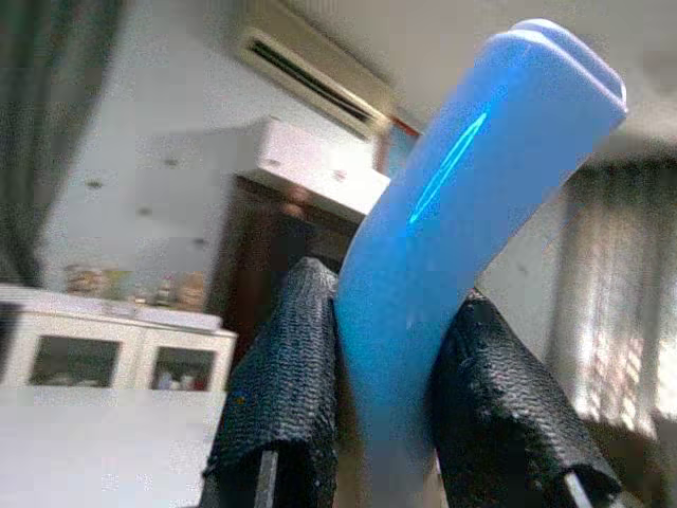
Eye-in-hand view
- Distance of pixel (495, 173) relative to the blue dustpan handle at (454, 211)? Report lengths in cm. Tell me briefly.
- Best guess: 0.9 cm.
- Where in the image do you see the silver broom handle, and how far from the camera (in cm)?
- This photo doesn't show any silver broom handle.
